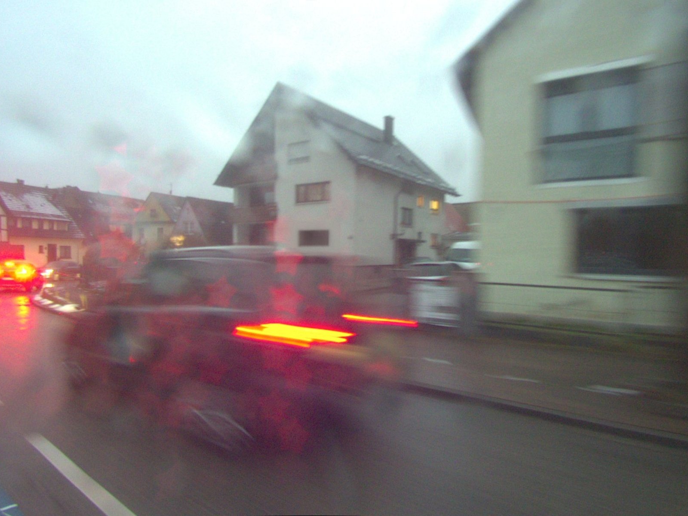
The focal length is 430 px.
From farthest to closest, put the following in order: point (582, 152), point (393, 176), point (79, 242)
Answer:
point (79, 242) > point (393, 176) > point (582, 152)

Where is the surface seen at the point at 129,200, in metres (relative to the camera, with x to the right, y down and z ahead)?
(-33.32, -8.71, 64.11)

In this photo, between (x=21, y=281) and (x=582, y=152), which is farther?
(x=21, y=281)

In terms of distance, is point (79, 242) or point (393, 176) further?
point (79, 242)

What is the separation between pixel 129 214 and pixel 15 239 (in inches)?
910

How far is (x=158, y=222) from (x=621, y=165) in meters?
57.8

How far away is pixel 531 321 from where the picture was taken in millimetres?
9546

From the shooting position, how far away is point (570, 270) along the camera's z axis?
9200 mm

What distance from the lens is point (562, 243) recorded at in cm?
925

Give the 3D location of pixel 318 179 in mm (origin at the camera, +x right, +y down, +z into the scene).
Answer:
(-1650, -4867, 27232)

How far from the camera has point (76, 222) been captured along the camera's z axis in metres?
48.8

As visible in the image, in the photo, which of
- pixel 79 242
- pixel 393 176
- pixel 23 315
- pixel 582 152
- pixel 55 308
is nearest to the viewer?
pixel 582 152

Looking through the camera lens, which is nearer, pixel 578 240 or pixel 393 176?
pixel 578 240

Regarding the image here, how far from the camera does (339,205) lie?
86.7 ft

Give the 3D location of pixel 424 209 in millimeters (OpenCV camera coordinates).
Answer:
(6143, -3650, 33919)

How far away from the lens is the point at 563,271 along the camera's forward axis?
9269 mm

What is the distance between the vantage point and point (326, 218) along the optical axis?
88.3 ft

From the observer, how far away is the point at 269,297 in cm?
450

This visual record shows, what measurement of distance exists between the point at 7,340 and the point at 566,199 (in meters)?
11.5

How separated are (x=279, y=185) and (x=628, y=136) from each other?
22.9 metres

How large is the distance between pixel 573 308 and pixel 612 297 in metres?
0.69

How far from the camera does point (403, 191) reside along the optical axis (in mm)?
31733

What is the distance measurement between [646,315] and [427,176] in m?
26.6
